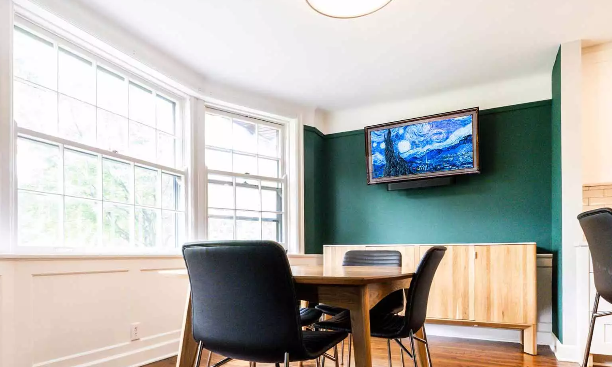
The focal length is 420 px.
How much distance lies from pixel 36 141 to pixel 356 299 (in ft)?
7.49

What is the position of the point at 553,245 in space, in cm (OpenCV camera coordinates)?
(220, 55, 358)

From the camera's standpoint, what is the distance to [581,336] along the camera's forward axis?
290 cm

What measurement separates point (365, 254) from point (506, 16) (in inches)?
77.3

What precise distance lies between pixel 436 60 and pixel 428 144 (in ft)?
2.99

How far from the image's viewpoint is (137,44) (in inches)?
128

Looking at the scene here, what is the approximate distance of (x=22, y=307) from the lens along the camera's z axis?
93.6 inches

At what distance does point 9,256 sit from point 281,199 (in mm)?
2778

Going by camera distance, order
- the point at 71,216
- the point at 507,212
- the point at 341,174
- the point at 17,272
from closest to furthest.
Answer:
the point at 17,272 < the point at 71,216 < the point at 507,212 < the point at 341,174

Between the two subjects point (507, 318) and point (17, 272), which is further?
point (507, 318)

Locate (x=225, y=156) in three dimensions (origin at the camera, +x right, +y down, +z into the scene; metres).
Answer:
(-0.82, -0.28, 4.30)

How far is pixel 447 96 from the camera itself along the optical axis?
438cm

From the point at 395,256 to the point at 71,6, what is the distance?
8.93 feet

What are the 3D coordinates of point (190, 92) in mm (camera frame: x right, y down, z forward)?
(-1057, -839, 3893)

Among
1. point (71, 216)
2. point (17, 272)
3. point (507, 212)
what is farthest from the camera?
point (507, 212)

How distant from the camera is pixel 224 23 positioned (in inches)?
118

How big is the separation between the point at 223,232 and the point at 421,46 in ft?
8.24

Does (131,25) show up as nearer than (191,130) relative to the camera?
Yes

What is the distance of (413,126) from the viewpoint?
4272 mm

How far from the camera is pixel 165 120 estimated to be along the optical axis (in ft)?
12.4

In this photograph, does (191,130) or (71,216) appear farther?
(191,130)

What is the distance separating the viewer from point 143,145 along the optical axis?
3485 millimetres

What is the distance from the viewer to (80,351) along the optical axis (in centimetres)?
269
